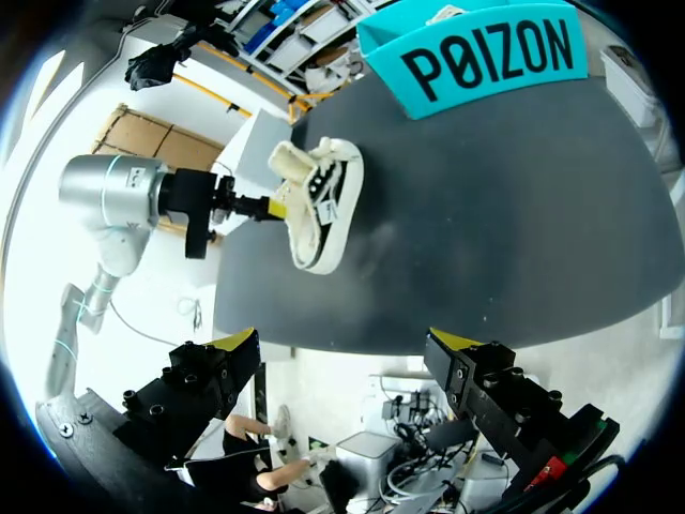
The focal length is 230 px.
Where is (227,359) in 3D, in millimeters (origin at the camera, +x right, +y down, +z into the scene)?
(-46, 41, 74)

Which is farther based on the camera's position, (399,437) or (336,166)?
(399,437)

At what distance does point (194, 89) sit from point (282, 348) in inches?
92.48

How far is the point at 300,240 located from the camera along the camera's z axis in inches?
14.21

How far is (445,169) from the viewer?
28.5 cm

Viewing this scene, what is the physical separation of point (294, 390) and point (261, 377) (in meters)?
0.416

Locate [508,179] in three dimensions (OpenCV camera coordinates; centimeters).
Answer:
(20.8, -9.5, 22.0)

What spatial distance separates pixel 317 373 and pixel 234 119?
219.6 cm

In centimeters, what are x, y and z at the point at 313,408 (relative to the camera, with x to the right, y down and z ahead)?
(-20.5, 100.2, 122.1)

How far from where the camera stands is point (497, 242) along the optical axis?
0.720 ft

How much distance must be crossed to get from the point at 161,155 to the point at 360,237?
1.665 meters

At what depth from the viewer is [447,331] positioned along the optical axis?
0.762ft

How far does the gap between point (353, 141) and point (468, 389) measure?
470mm

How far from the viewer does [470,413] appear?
5.7 cm

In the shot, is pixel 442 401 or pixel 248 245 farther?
pixel 442 401

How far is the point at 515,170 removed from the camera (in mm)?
215

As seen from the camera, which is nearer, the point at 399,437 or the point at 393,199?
the point at 393,199

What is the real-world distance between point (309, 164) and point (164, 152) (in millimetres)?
1583

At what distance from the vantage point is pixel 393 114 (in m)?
0.383

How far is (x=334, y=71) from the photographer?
1.701m

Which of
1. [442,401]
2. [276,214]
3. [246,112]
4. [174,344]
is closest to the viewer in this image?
[276,214]

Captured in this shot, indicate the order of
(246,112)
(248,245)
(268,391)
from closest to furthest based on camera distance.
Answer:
(248,245), (246,112), (268,391)

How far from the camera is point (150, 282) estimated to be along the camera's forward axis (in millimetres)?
1065
